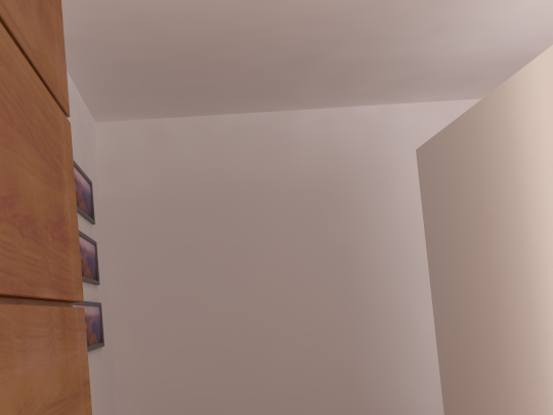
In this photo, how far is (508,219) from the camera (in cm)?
370

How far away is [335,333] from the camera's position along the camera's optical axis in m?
6.06

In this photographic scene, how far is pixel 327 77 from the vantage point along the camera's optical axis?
5.37 m

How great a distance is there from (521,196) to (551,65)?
0.61 meters

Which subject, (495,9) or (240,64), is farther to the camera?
(240,64)

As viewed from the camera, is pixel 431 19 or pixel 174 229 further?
pixel 174 229

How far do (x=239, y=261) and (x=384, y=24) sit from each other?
2.22m

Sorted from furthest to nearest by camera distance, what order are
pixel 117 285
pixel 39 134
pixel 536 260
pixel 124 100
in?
pixel 117 285, pixel 124 100, pixel 536 260, pixel 39 134

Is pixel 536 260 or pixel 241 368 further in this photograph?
pixel 241 368

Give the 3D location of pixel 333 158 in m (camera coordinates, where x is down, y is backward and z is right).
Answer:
(-0.34, -6.20, 0.39)

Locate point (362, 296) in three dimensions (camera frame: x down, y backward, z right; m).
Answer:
(0.60, -6.10, 0.58)

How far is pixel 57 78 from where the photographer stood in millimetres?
1601

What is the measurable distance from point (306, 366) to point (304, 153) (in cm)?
143

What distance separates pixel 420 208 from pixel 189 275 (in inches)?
63.9

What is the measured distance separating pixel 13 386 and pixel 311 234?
16.8 ft

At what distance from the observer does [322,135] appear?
20.4 feet

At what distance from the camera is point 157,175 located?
6088 mm

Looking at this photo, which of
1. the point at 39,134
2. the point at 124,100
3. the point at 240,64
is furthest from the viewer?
the point at 124,100

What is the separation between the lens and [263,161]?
6156mm

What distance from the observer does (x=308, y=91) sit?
18.7 feet

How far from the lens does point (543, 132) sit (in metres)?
3.25

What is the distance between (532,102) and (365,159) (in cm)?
290

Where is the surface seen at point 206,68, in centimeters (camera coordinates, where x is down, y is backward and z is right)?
(-75, -497, -37)
